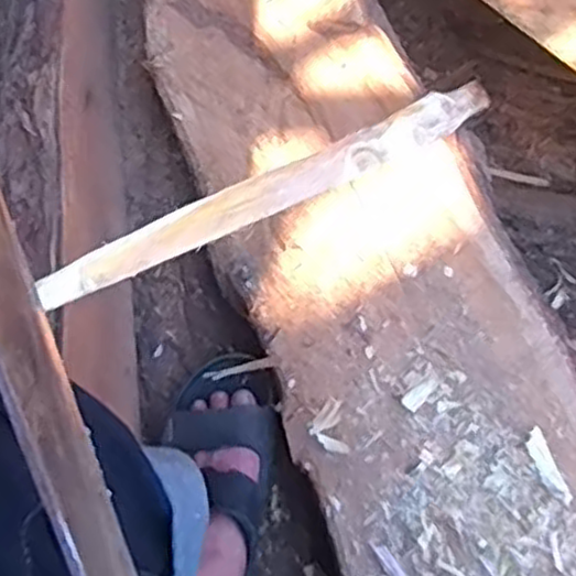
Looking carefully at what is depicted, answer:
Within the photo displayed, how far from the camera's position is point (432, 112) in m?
0.692

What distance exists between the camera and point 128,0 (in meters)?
1.055

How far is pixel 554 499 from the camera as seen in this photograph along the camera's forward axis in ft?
2.250

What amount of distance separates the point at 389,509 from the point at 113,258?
1.502 ft

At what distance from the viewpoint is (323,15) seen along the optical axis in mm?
830

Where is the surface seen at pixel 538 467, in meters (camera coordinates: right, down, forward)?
(0.211, 0.145, 0.695)

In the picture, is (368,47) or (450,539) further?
(368,47)

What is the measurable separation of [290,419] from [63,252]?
0.266m

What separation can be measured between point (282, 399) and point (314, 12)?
1.370 feet

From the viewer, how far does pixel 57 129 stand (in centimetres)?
78.0

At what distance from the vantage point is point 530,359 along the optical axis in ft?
2.351

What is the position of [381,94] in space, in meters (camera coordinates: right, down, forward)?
(0.099, -0.206, 0.796)

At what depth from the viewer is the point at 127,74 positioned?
98.8cm

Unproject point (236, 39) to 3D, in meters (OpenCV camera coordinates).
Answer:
(-0.060, -0.289, 0.859)

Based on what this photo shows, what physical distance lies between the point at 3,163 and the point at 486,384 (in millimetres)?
533

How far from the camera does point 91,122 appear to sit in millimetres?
858

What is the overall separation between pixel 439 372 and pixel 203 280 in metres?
0.292

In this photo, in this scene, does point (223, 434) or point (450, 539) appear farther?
point (223, 434)

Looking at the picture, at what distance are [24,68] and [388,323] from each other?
483 mm

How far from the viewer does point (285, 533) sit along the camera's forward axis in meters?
0.823
